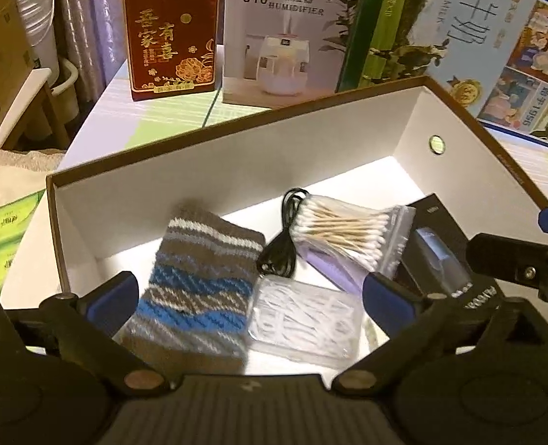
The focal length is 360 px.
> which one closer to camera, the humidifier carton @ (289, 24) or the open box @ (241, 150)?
the open box
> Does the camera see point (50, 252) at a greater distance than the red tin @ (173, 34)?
no
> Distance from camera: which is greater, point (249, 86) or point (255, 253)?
point (249, 86)
